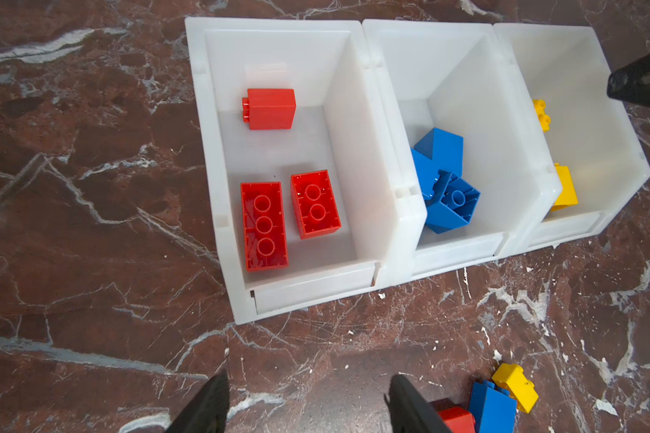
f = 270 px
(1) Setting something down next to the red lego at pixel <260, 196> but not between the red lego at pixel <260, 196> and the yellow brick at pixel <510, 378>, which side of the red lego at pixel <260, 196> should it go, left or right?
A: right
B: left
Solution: B
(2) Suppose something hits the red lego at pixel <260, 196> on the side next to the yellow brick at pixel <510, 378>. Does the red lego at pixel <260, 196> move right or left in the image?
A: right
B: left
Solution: B
